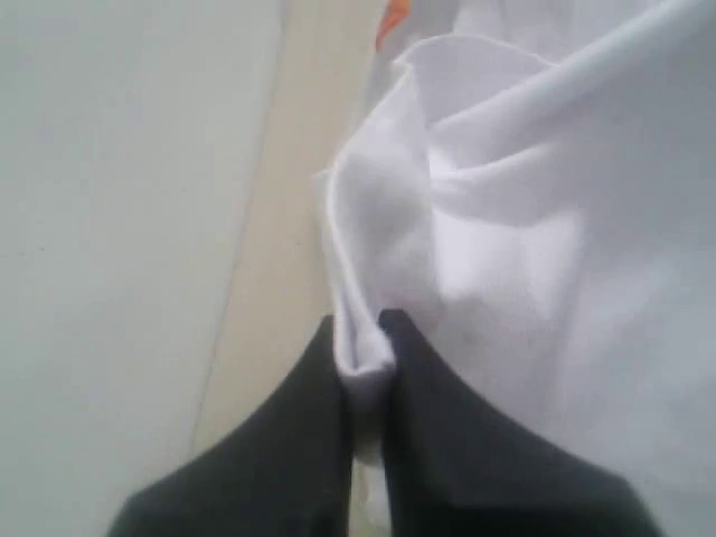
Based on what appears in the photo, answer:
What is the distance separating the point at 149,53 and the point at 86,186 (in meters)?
0.076

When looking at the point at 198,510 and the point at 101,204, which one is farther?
the point at 101,204

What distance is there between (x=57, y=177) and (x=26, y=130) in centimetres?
2.8

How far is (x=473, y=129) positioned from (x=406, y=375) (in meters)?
0.168

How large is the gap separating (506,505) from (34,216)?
0.872 feet

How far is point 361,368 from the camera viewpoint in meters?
0.094

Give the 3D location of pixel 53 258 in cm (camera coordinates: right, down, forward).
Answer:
(-14.5, 0.7, 26.6)

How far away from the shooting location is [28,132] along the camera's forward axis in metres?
0.265

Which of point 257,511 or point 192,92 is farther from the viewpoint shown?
point 192,92

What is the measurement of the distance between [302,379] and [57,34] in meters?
0.262

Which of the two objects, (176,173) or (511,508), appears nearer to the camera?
(511,508)

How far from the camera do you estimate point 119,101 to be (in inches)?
10.91

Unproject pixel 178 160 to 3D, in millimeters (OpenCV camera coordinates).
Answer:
(-96, -45, 300)

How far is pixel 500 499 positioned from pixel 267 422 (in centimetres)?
3.4

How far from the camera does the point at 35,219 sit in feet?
0.852

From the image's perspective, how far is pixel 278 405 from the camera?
81 mm

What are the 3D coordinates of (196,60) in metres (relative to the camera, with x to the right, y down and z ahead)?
(-0.088, -0.100, 0.305)

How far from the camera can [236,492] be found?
0.181ft

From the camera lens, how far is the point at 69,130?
0.268 metres

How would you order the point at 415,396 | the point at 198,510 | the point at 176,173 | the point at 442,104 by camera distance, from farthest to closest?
the point at 176,173 → the point at 442,104 → the point at 415,396 → the point at 198,510

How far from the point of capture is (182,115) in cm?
30.1

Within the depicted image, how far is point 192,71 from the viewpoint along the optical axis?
0.304 m

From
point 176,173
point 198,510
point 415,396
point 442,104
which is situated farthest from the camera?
point 176,173
